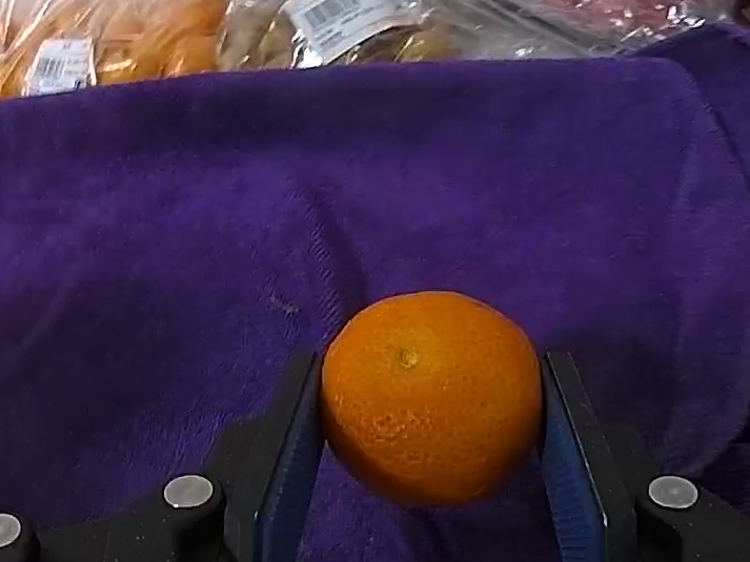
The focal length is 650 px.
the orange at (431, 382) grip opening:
37 millimeters
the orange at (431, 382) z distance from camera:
101 millimeters
